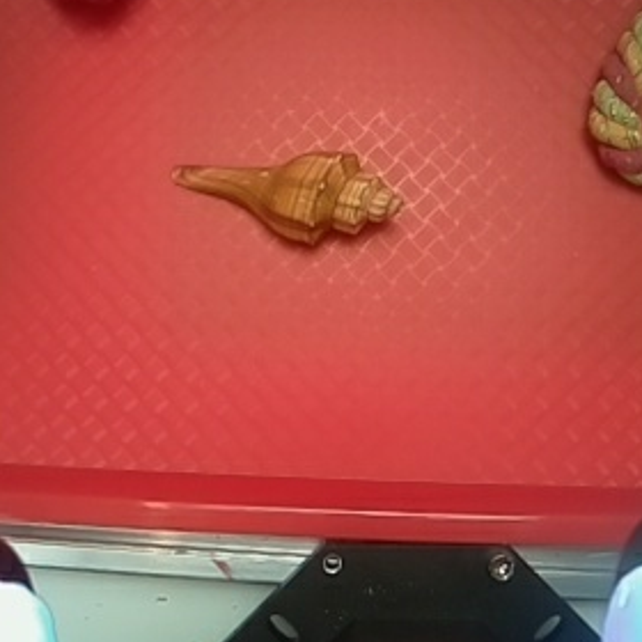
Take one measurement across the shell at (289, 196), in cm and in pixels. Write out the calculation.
Actual size ≈ 2.9 cm
Edge pixels: (286, 165), (294, 244)
Size in pixels = √((294 - 286)² + (244 - 165)²) = 79 px
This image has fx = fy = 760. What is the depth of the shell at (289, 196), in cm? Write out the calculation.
Depth = focal length · actual size / size in pixels = 760 · 2.9 / 79 = 27.9 cm
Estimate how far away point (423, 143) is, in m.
0.29
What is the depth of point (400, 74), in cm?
29.7
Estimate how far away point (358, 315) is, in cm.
28.9
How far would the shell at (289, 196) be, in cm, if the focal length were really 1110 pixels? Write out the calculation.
Depth = focal length · actual size / size in pixels = 1110 · 2.9 / 79 = 40.7 cm
